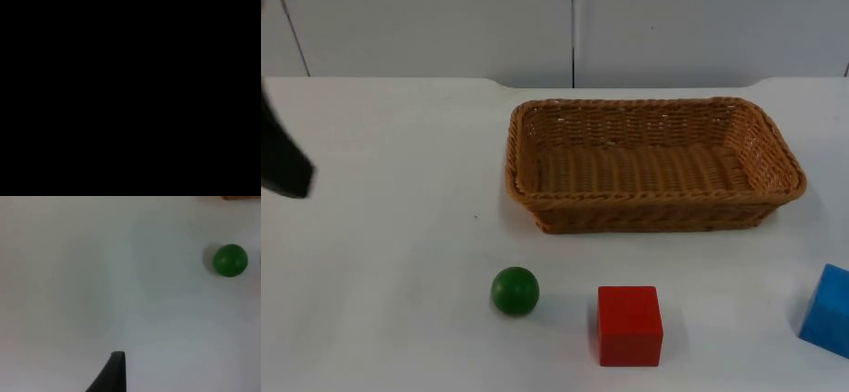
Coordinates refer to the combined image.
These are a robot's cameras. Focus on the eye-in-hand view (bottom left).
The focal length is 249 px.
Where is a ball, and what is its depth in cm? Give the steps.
Pixel: (230, 260)
Endpoints: (230, 244), (230, 277)
Size in the image = 277 - 244 = 33 px
Actual size ≈ 4.3 cm
Distance from the camera = focal length × actual size / size in the image = 249 × 4.3 / 33 = 32.4 cm
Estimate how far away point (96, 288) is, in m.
0.315
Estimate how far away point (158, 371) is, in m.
0.321
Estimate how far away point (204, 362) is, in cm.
33.7
